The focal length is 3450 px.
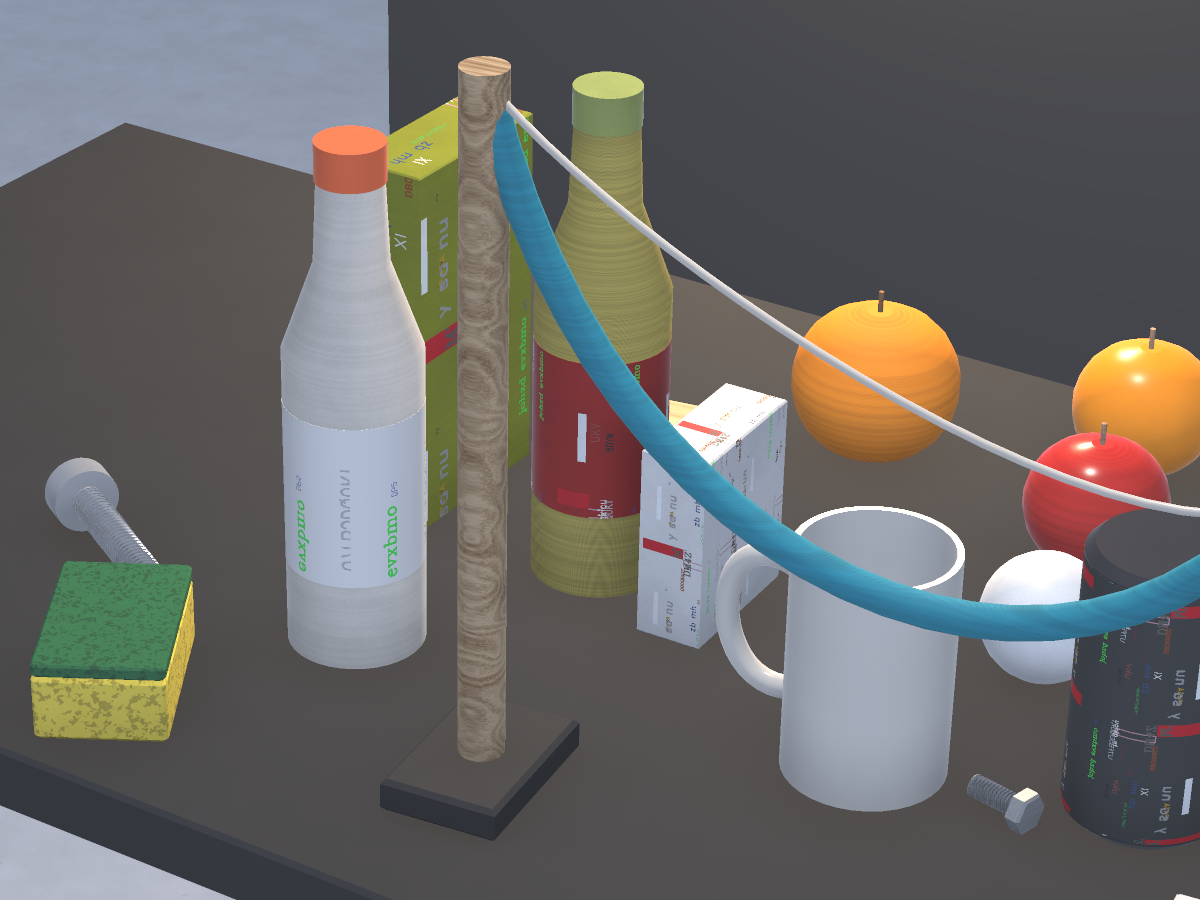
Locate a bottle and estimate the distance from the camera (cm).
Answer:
[354, 426], 141.4 cm

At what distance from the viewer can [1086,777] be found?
4.458 feet

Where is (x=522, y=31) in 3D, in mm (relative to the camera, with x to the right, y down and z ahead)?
(-49, -262, 2164)

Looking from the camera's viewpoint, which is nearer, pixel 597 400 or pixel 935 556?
pixel 935 556

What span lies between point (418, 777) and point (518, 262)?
30.4 centimetres

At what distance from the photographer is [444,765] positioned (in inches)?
54.28

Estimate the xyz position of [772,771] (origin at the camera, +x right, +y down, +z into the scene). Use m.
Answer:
(0.070, 0.131, 1.407)

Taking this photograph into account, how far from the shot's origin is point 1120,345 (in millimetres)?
1621

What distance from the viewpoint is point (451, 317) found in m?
1.544

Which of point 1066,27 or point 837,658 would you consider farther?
point 1066,27

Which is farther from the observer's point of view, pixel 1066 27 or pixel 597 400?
pixel 1066 27

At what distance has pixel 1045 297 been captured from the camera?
203.9cm

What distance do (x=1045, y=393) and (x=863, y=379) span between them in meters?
0.489

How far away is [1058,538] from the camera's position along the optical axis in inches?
60.08

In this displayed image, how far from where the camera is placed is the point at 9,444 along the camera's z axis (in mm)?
1640

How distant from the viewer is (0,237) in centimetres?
184.3

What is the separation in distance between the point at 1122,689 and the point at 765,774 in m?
0.159

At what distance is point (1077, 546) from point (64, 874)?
1.542 m

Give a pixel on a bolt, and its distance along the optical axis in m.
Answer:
[1008, 802], 1.372 m
